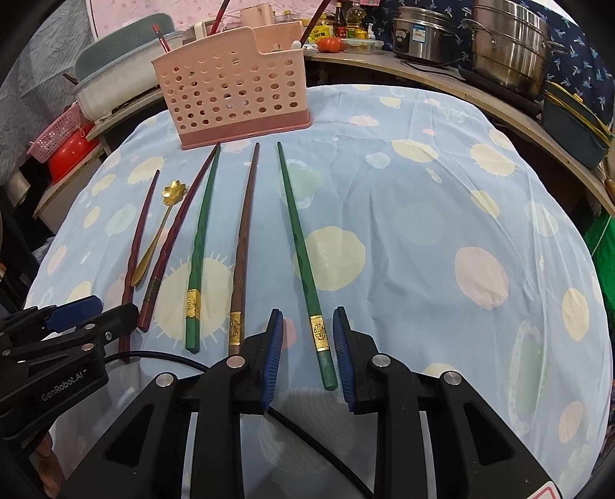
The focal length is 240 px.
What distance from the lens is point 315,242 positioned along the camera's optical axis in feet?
0.526

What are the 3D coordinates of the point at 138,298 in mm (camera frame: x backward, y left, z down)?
(-144, 128, 30)

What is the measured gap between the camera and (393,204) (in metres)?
0.176

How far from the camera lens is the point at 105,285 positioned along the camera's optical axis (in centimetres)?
15.4

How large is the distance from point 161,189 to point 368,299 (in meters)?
0.243

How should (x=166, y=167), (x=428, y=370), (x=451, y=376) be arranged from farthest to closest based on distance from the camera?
(x=166, y=167) → (x=428, y=370) → (x=451, y=376)

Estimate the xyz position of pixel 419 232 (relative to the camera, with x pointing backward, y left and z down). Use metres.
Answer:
(-0.158, -0.079, -0.019)

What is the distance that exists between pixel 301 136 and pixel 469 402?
28.1 cm

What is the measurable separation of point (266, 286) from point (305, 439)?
0.301ft

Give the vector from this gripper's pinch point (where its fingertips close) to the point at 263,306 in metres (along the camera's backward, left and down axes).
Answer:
(-0.008, 0.028, -0.008)

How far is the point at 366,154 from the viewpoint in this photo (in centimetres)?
21.9

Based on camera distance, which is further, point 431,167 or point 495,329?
point 431,167

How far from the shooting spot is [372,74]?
1.959 ft

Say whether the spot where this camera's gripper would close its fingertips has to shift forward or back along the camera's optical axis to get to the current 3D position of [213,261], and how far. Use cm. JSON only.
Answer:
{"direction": "forward", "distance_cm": 2.9}

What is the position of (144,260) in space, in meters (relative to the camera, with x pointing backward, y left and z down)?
(-0.164, 0.137, 0.002)

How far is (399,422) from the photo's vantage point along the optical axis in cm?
4.6

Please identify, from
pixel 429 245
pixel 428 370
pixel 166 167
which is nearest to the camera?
pixel 428 370

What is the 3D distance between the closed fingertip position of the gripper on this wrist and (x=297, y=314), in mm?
10

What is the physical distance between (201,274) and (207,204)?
0.071 m

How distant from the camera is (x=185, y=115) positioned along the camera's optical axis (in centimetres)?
23.9

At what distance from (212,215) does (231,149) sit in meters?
0.114

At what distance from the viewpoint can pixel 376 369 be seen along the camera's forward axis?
0.225 ft

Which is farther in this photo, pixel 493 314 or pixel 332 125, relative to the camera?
pixel 332 125

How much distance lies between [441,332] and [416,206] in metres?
0.101

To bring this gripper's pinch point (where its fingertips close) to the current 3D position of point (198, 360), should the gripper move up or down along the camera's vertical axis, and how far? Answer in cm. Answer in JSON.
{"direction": "down", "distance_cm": 2.2}

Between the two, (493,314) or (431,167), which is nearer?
(493,314)

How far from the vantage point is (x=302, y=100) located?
0.244m
